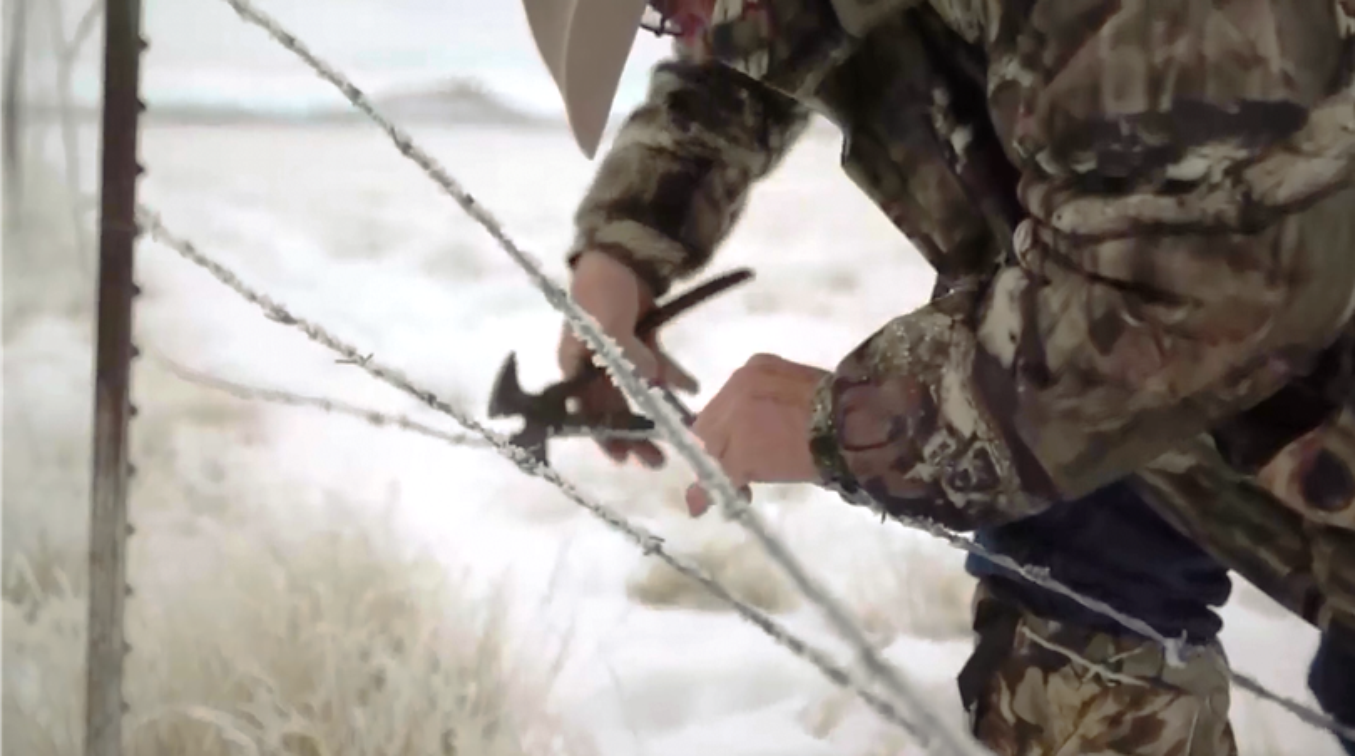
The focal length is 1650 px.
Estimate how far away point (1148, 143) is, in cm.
126.0
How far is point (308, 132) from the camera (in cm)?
229.6
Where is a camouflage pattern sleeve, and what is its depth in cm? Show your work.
Position in the image: (685, 168)
Edges: (571, 261), (756, 82)
Span in the image = sqrt((756 - 571)**2 + (261 - 82)**2) = 257 px
True span ~ 27.9 cm
Distance from the camera = focal length * true span / span in the image = 1650 * 27.9 / 257 = 179.1 cm
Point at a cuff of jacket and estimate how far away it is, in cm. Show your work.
Position in the image: (636, 251)
Edges: (579, 234), (688, 266)
Span in the image = sqrt((688 - 579)**2 + (266 - 234)**2) = 114 px
True span ~ 12.0 cm
Distance from the camera = focal length * true span / span in the image = 1650 * 12.0 / 114 = 173.7 cm
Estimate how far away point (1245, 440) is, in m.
1.51
